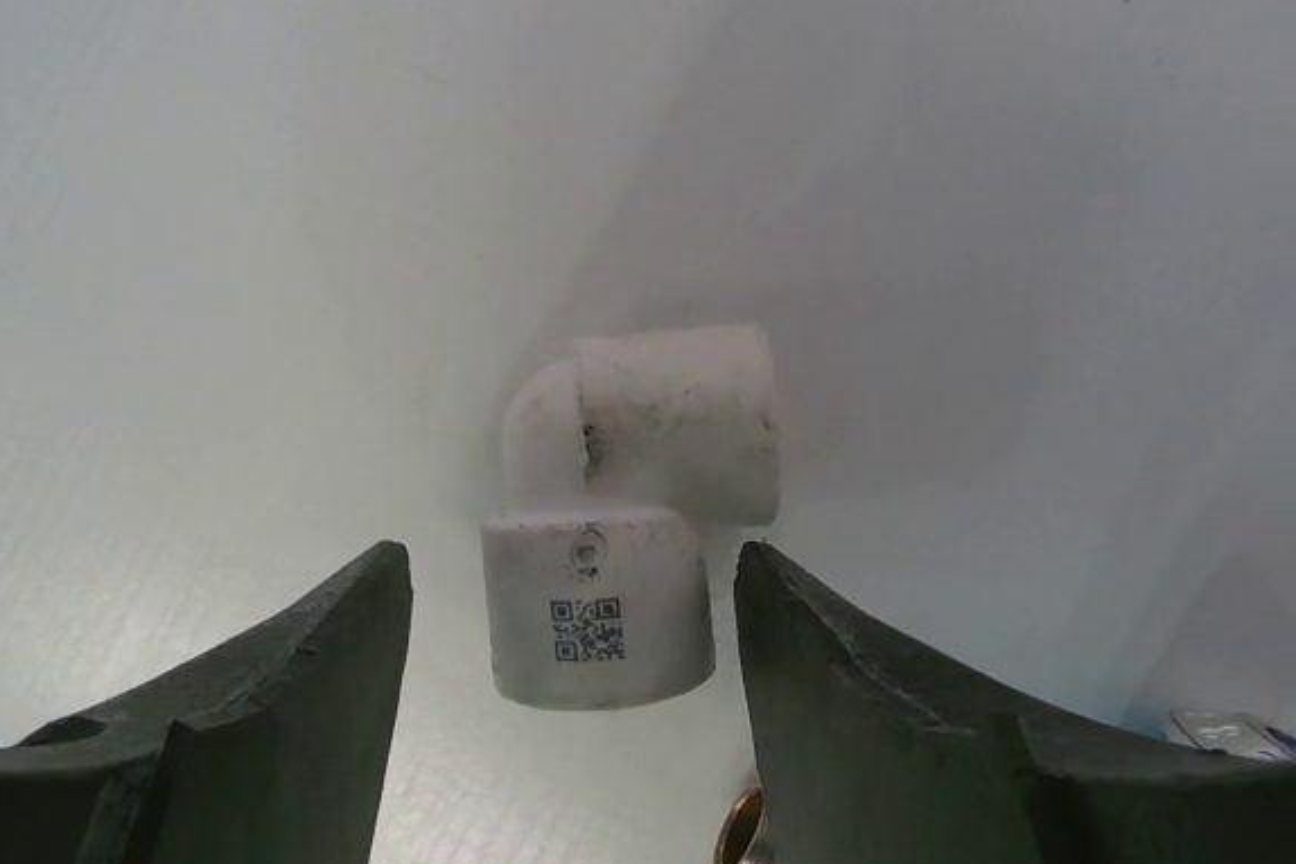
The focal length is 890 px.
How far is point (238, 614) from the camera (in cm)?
17.5
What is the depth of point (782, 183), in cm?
16.0
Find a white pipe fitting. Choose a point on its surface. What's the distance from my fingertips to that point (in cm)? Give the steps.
Where the fingertips would meet: pixel (569, 561), depth ≈ 14.9 cm
White pipe fitting: pixel (642, 438), depth ≈ 13.4 cm
Ahead = object depth - fingertip depth = 13.4 - 14.9 = -1.5 cm
Right of the fingertips ≈ 1.1 cm
Down from the fingertips ≈ -2.0 cm
Straight-line distance = √(ahead² + right² + down²) = √((-1.5)² + 1.1² + (-2.0)²) = 2.7 cm
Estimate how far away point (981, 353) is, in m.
0.161
